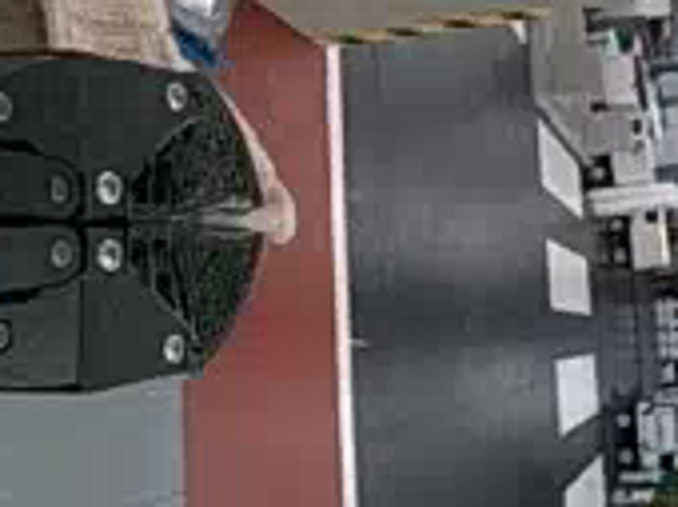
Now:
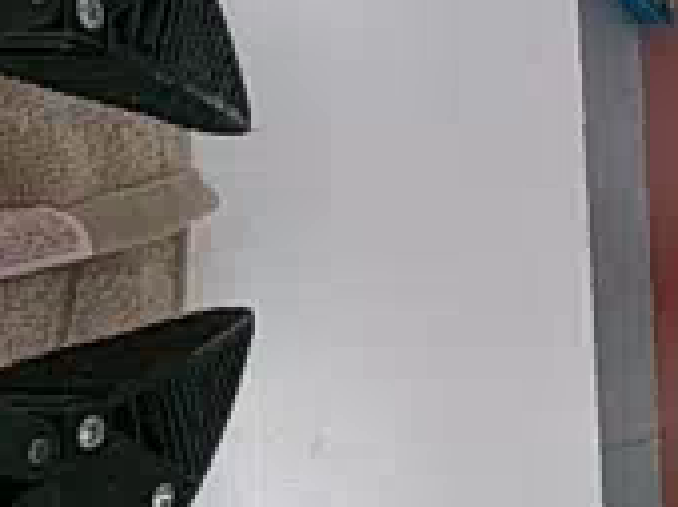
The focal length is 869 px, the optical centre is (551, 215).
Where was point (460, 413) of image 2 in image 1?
out of view
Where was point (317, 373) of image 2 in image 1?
out of view
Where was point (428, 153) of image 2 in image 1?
out of view
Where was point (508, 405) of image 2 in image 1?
out of view
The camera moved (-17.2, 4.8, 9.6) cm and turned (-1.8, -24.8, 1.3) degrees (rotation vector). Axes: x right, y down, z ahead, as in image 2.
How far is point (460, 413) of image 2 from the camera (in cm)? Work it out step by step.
In image 1: out of view, so can't triangulate
Depth by eye ≈ 33.3 cm
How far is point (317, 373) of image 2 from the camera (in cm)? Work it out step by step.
In image 1: out of view, so can't triangulate
Depth by eye ≈ 28.2 cm
